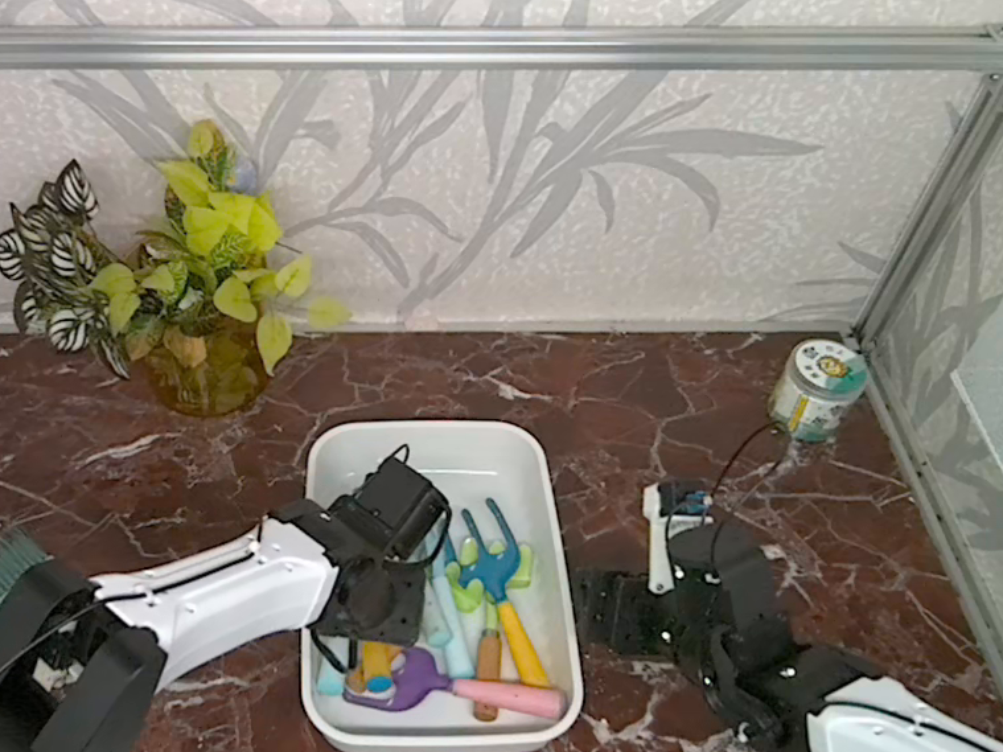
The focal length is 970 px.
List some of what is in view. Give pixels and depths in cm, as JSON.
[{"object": "green rake wooden handle", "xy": [471, 590], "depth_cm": 97.1}, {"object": "potted plant amber vase", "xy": [196, 312], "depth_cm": 101.5}]
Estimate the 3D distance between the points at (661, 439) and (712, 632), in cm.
47.6
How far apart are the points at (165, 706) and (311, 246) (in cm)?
55.4
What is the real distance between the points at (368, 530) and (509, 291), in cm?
57.7
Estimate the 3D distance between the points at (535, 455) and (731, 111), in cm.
42.9
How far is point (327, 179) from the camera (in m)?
1.11
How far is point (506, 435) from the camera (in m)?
1.03
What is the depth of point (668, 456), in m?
1.11
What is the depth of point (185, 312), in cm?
102.4
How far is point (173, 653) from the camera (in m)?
0.53
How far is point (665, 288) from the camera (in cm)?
123.2
